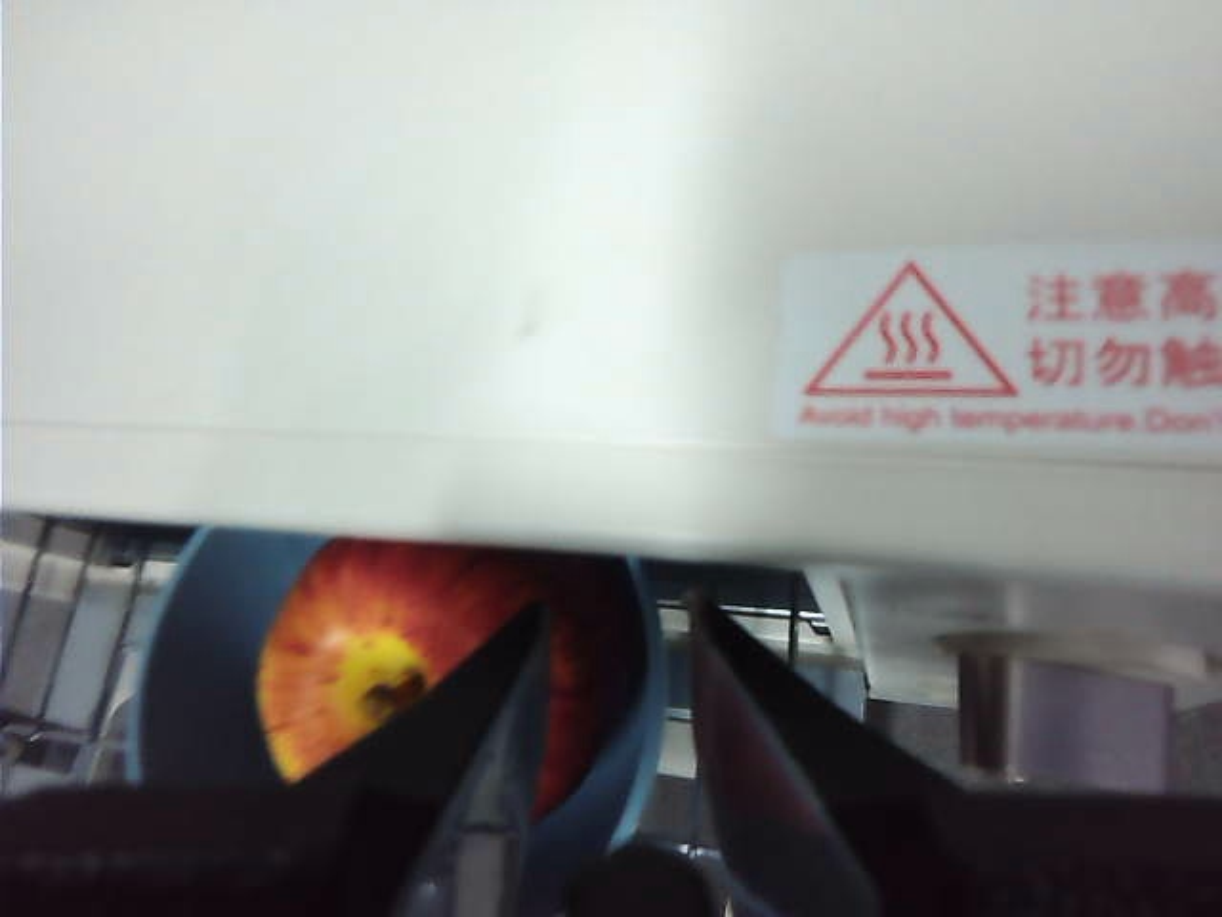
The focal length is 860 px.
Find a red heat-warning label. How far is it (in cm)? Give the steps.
Position in the image: (1005, 352)
Opposite edges: (997, 247), (997, 446)
Span in the image = 446 - 247 = 199 px
Real span ≈ 2.0 cm
Depth = focal length · real span / span in the image = 860 · 2.0 / 199 = 8.6 cm
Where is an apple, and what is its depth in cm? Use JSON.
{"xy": [413, 667], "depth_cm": 14.8}
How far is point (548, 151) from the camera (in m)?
0.101
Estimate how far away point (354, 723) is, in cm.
14.7
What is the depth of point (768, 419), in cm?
8.7
